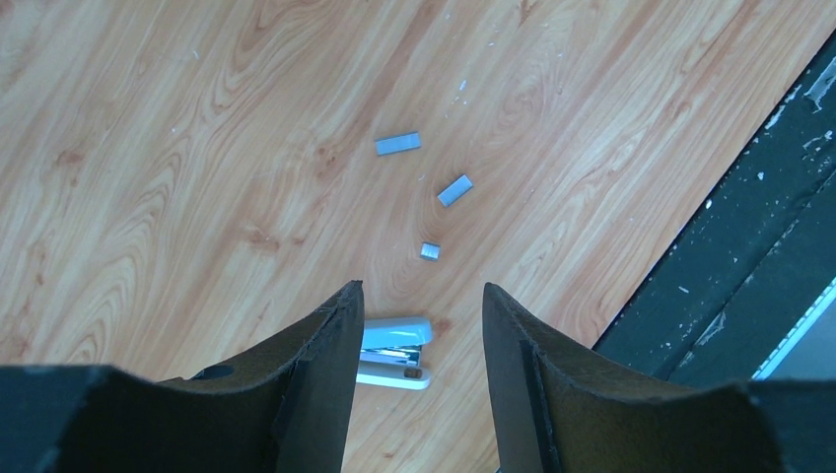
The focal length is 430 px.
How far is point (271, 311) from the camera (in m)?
0.371
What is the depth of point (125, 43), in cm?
34.7
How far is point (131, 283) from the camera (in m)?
0.375
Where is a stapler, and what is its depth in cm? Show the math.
Location: (395, 337)
Edge pixels: (392, 386), (400, 317)
Apparent size = sqrt((400 - 392)**2 + (386 - 317)**2) = 69 px
Physical size ~ 5.5 cm
Depth = focal length * physical size / apparent size = 430 * 5.5 / 69 = 34.3 cm
